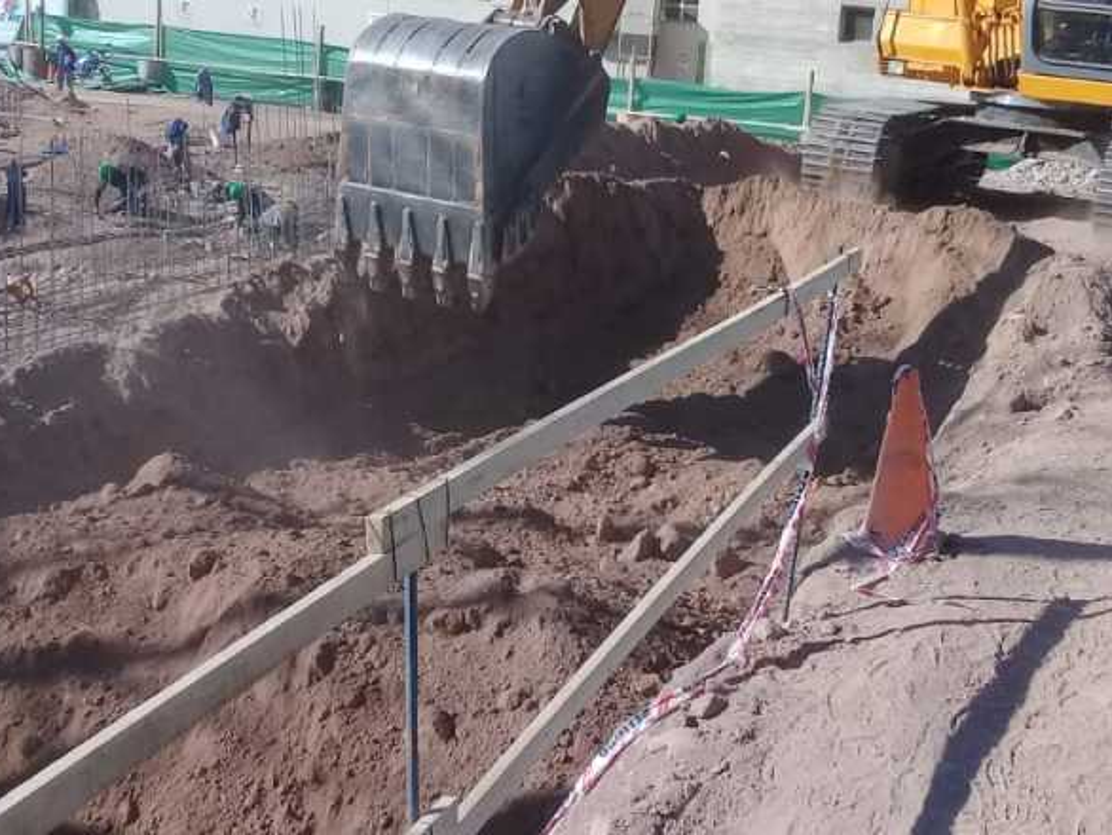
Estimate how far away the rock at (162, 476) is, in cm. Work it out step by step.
Edges: (120, 490), (193, 470)
Actual size ≈ 40.2 cm
Apparent size = √((193 − 120)² + (490 − 470)²) = 76 px
Focal length ≈ 1450 px
Distance from the camera = focal length × actual size / apparent size = 1450 × 40.2 / 76 = 767.0 cm
